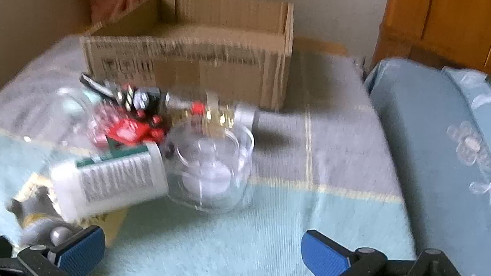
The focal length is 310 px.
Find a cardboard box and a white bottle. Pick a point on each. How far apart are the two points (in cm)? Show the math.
Cardboard box: at (179, 42), depth ≈ 31.6 cm
White bottle: at (117, 179), depth ≈ 21.2 cm
Gap in the image plane ≈ 14.6 cm
Depth gap = 31.6 − 21.2 = 10.4 cm
Total distance = √(gap in the image plane² + depth gap²) = √(14.6² + 10.4²) = 17.9 cm
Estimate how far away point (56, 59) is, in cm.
45.8
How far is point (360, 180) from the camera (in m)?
0.278
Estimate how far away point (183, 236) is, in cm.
23.8
